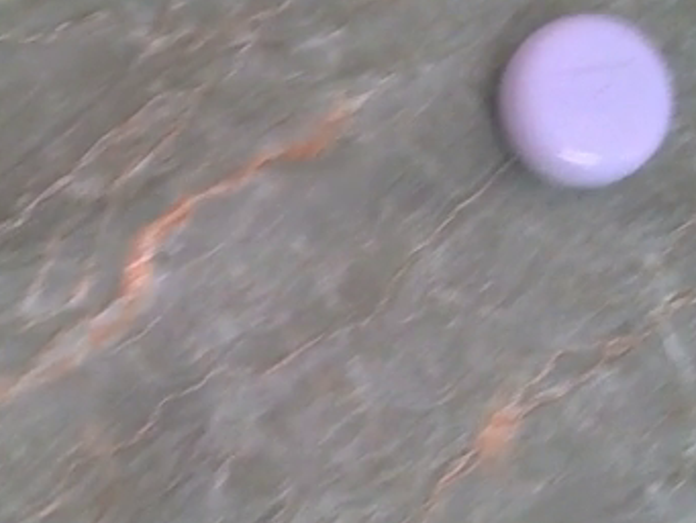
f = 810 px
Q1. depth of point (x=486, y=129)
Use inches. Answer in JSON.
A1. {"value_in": 10.0}

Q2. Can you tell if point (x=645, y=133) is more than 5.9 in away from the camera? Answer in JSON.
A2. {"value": true}

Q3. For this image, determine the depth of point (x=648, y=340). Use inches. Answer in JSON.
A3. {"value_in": 10.0}

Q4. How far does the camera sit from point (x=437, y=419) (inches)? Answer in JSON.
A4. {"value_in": 9.2}

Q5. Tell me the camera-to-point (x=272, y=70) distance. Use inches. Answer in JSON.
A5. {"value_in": 9.5}

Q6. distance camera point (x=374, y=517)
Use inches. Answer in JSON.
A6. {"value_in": 8.8}

